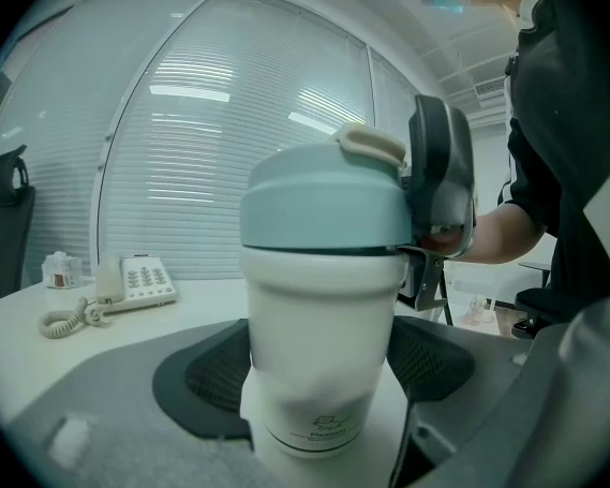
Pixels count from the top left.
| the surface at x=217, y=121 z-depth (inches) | 17.4 |
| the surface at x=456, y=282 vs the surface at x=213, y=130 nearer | surface at x=213, y=130 |
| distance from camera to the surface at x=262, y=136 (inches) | 20.3 |
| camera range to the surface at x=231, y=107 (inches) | 17.8 |
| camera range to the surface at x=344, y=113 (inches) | 25.9 |
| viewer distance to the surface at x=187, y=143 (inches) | 16.2 |
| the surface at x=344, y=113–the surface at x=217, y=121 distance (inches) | 23.2 |
